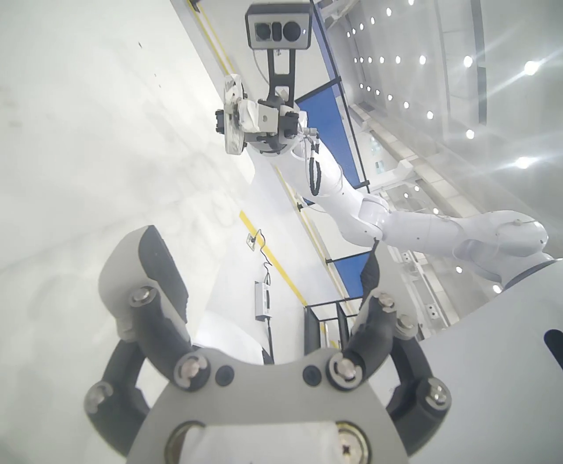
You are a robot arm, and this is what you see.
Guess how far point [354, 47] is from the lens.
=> Around 5135 millimeters.
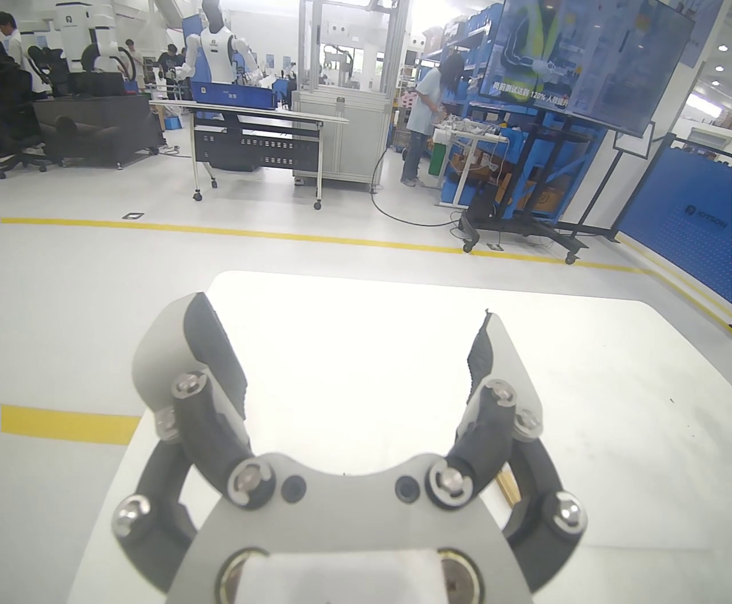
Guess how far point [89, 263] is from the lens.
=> Around 1491 millimeters.
